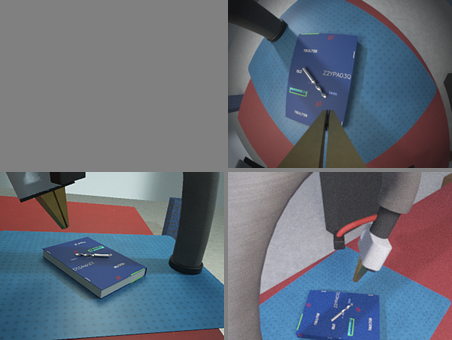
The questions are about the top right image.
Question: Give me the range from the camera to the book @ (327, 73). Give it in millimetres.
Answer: Approximately 191mm

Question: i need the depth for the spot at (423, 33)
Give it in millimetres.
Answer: Approximately 841mm

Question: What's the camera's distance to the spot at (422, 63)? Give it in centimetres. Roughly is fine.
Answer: Approximately 18cm

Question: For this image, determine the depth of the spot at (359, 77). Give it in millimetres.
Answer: Approximately 204mm

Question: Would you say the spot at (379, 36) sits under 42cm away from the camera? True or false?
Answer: True

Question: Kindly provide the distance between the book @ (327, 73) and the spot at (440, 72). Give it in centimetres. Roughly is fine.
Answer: Approximately 166cm

